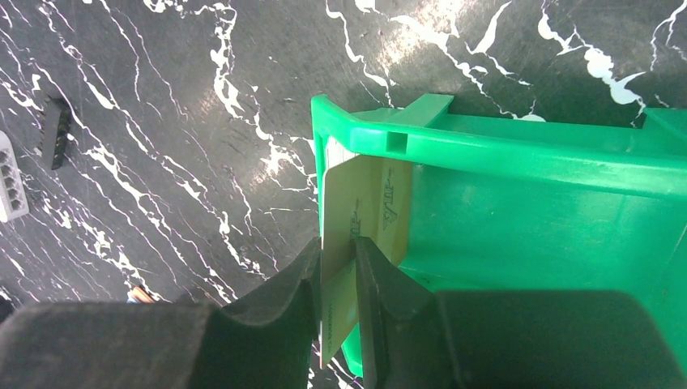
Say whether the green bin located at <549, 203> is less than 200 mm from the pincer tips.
Yes.
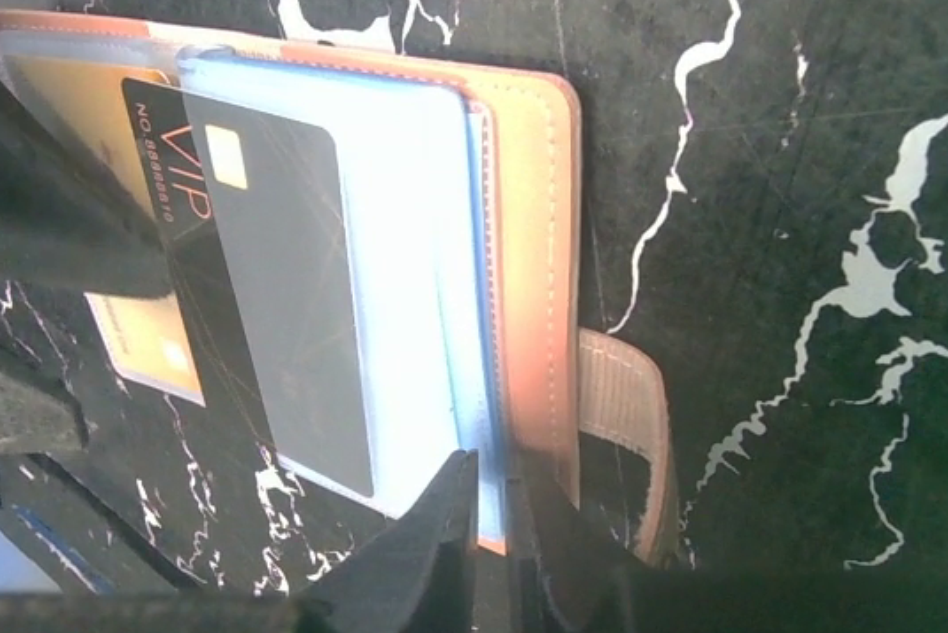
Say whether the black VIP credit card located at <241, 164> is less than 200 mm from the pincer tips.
Yes.
